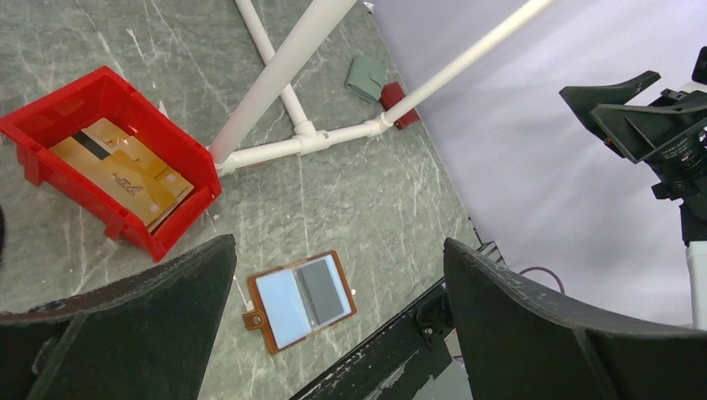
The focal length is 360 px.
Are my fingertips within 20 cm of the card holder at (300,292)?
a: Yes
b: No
b
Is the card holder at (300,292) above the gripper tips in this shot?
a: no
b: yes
a
